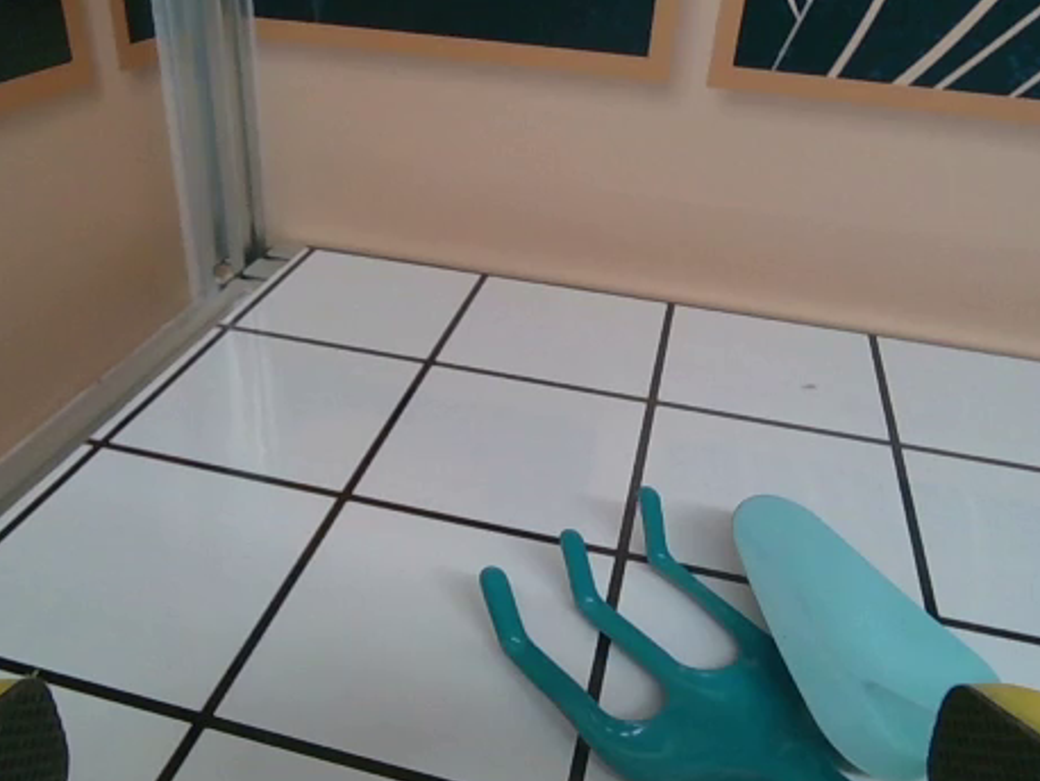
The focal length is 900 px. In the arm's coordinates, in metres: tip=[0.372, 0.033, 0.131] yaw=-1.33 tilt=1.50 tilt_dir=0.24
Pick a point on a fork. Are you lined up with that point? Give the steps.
Fork: pixel (714, 729)
Spot straight below the gripper: below the picture
Offset right in the picture ≈ 0.064 m
Offset up in the picture ≈ 0.094 m
Picture right, in the arm's axes = (cos(yaw), sin(yaw)) = (cos(-1.33), sin(-1.33)) = (0.238, -0.971)
Picture up, in the arm's axes = (-sin(yaw), cos(yaw)) = (0.971, 0.238)
Move = offset right · picture right + offset up · picture up = 0.064 · (0.238, -0.971) + 0.094 · (0.971, 0.238) = (0.107, -0.040) m
Goal = tip + move = (0.372, 0.033) + (0.107, -0.040) = (0.479, -0.007) m
Length of the move = √(0.107² + (-0.040)²) = 0.114 m
Lined up (within 0.02 m)? 0.114 ≥ 0.02, so no
